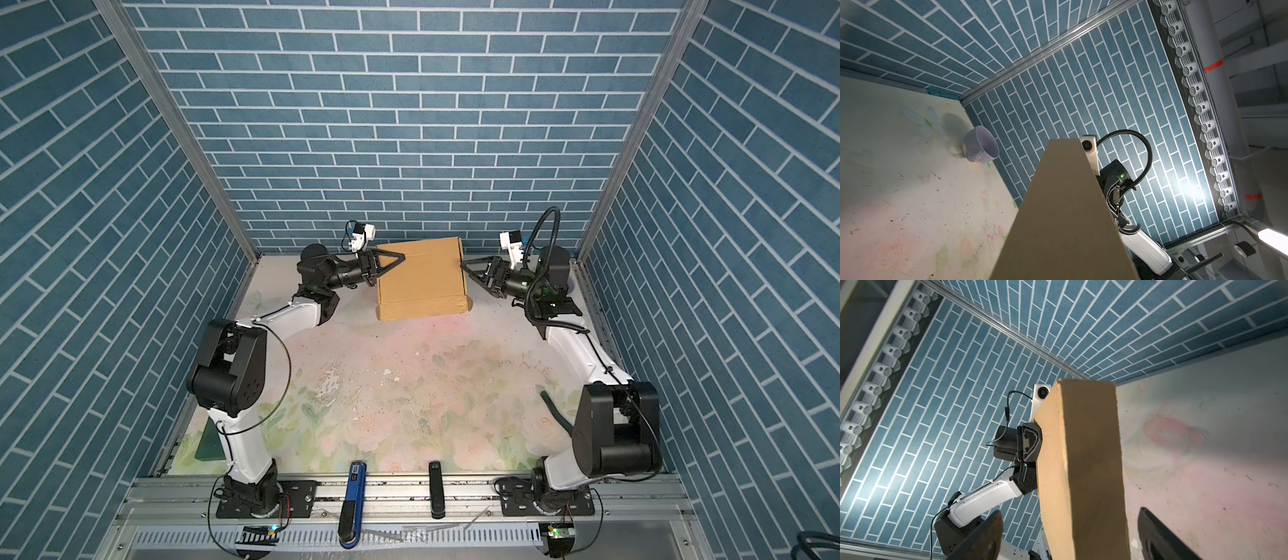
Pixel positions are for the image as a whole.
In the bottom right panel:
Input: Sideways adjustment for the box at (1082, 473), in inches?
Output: Should be 0.4 inches right.
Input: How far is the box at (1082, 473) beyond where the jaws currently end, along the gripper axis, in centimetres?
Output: Something like 1.8 centimetres.
